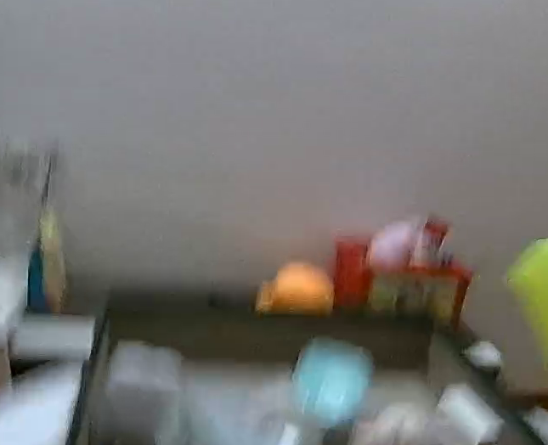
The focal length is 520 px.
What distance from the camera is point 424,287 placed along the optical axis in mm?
1279

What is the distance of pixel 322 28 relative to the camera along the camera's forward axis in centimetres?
129.5

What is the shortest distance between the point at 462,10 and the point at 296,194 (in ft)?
2.42

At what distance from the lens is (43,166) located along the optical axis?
1225mm

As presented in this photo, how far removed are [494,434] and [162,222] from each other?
1.14 metres

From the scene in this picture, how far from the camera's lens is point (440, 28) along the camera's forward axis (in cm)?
135.3

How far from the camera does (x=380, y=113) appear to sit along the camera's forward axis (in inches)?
54.25

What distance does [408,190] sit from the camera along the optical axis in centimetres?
144.6

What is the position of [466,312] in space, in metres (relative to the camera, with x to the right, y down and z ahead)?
(0.620, 0.258, 1.584)

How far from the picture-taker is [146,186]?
1.30m

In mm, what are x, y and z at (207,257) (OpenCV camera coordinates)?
(-175, 93, 1382)

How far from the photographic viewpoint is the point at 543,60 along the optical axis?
1437 mm

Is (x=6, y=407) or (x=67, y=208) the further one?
(x=67, y=208)

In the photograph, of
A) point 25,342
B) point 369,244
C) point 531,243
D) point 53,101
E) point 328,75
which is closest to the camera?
point 25,342

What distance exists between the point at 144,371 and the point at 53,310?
967mm

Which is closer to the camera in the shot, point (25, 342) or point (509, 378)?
point (25, 342)

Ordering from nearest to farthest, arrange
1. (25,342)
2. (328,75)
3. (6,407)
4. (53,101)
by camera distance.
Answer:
(6,407)
(25,342)
(53,101)
(328,75)

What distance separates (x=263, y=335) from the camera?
0.41 metres

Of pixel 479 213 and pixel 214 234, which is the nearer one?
pixel 214 234

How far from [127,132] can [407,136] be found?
2.420ft

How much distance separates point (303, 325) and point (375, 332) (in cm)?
6.3

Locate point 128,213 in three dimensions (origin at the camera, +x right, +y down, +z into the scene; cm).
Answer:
(-36.9, -2.8, 131.2)

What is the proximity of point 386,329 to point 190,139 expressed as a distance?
3.180 feet
